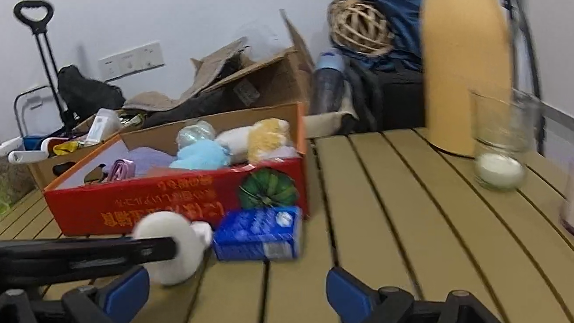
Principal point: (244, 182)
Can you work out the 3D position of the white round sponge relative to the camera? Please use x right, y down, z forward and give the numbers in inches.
-1.6, 1.4, 10.7
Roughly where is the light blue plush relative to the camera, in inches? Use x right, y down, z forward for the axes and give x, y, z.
-2.0, -2.0, 17.3
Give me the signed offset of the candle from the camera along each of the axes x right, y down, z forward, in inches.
11.3, -1.0, 10.8
